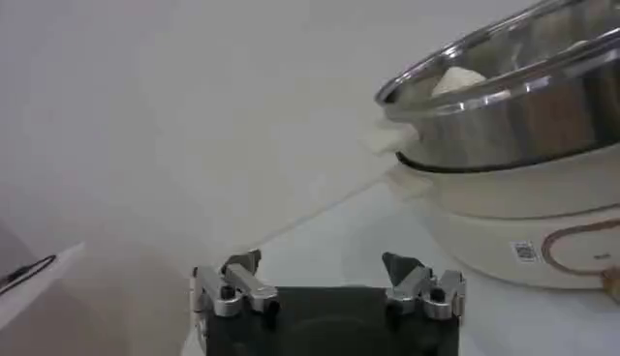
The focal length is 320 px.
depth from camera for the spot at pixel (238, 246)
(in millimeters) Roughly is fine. 727mm
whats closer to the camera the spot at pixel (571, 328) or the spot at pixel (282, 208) the spot at pixel (571, 328)
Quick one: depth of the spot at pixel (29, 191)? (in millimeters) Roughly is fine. 642mm
